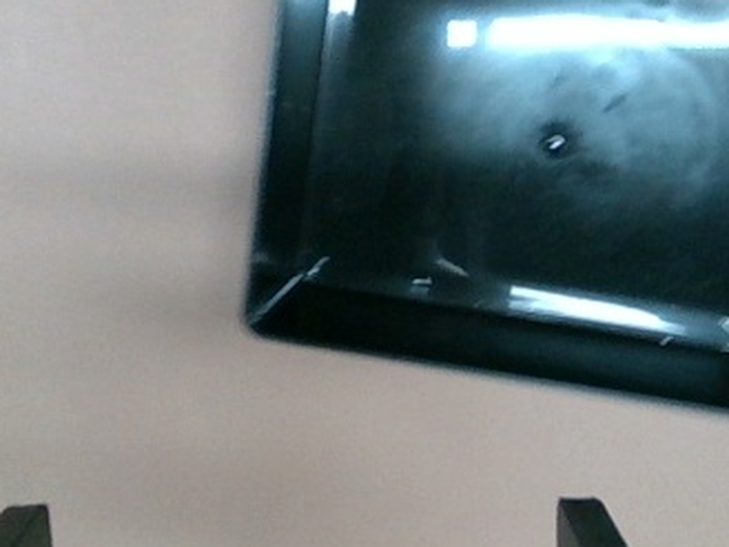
Q: what depth is point (473, 100) at
In centimetres, please.
A: 53.3
Q: what depth is point (40, 339) at
In centimetres, please.
A: 61.2
Q: what depth is point (357, 328) at
In centimetres, please.
A: 52.6
Q: what depth is point (481, 149) at
In centimetres, please.
A: 53.9
